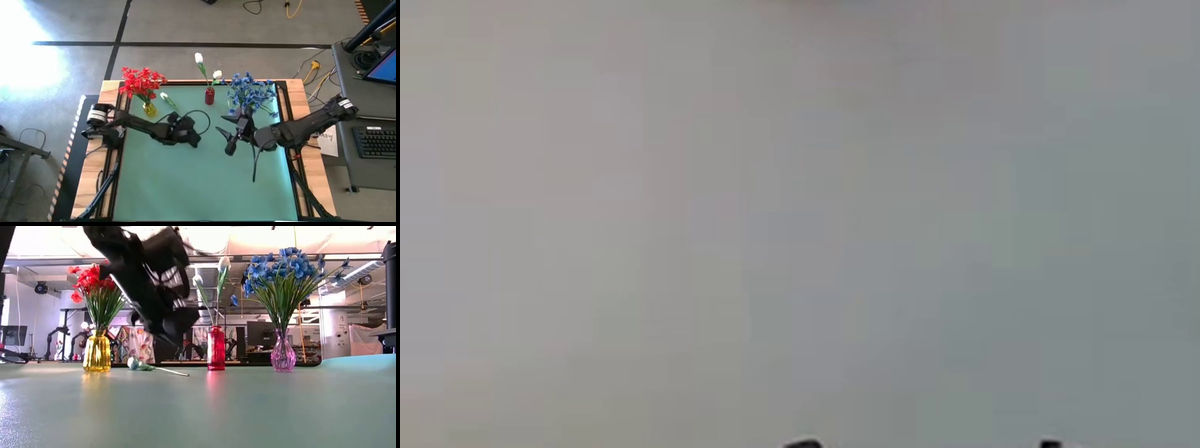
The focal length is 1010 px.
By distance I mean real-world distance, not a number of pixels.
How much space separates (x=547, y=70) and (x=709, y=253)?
0.075m

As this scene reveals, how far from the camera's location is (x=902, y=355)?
0.187m

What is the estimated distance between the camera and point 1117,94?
0.681 ft

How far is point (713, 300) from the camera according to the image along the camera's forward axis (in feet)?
0.671

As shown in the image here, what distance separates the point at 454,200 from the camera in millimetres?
238

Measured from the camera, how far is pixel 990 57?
222mm

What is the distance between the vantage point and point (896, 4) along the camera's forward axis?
0.237 meters

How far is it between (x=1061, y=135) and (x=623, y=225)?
0.311 feet

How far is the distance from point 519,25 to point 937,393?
0.497 ft

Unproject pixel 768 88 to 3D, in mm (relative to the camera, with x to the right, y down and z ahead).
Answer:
(-7, -30, 233)

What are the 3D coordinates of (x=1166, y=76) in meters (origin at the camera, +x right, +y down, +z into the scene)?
(0.076, -0.030, 0.207)

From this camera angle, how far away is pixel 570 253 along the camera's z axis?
22.1cm

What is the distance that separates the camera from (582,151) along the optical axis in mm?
237

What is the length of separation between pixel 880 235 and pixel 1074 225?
1.49 inches

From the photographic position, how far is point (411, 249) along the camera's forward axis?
233 millimetres

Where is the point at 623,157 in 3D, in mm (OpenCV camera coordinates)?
(-40, -15, 233)

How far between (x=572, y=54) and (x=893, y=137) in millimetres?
89

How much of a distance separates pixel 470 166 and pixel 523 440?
2.98 inches

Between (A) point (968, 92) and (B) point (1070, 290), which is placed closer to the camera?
(B) point (1070, 290)
